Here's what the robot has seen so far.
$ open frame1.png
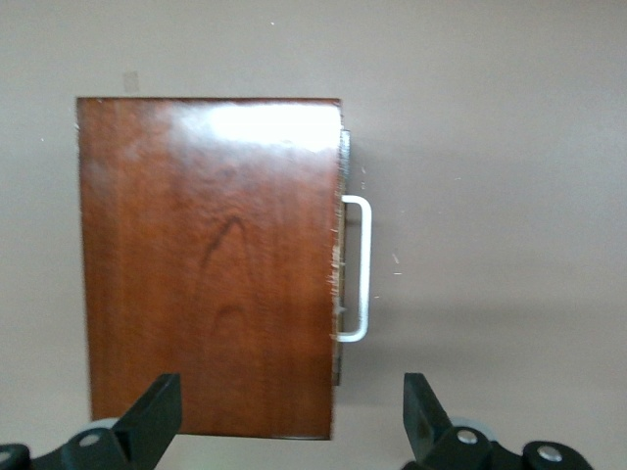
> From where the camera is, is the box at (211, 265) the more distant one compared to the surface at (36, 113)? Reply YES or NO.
NO
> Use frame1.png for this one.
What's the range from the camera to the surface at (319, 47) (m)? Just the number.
0.548
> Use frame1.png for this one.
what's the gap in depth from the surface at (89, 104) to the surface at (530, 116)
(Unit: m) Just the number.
0.180
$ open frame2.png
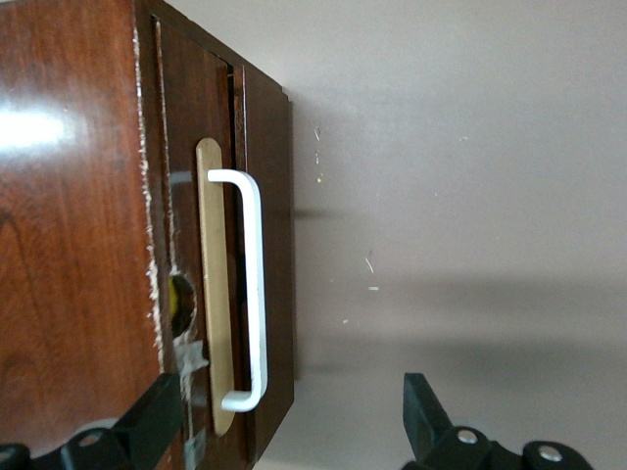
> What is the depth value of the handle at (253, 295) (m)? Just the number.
0.245
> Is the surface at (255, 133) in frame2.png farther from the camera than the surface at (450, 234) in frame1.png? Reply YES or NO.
NO
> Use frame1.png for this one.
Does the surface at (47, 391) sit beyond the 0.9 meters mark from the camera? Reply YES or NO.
NO
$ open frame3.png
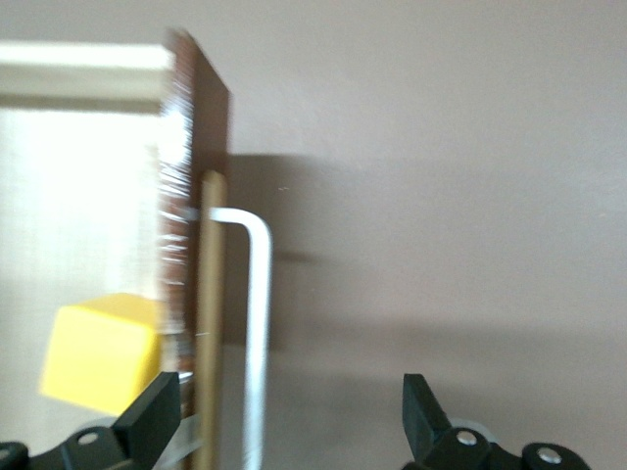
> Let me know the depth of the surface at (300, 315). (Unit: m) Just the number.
0.354
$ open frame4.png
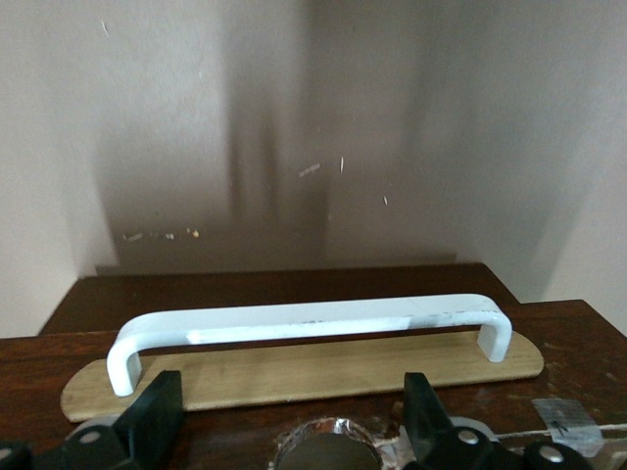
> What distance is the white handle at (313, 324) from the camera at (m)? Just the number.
0.149
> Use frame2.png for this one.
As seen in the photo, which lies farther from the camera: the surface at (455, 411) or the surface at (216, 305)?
surface at (455, 411)
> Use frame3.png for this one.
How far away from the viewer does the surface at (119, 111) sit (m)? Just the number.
0.245
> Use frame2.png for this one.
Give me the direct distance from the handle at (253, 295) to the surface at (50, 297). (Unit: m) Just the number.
0.119
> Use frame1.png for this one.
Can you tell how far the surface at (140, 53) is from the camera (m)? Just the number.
0.561
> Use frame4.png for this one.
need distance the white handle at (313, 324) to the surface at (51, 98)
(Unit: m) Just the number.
0.221
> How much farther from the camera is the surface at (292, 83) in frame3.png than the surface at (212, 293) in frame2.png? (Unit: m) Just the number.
0.104
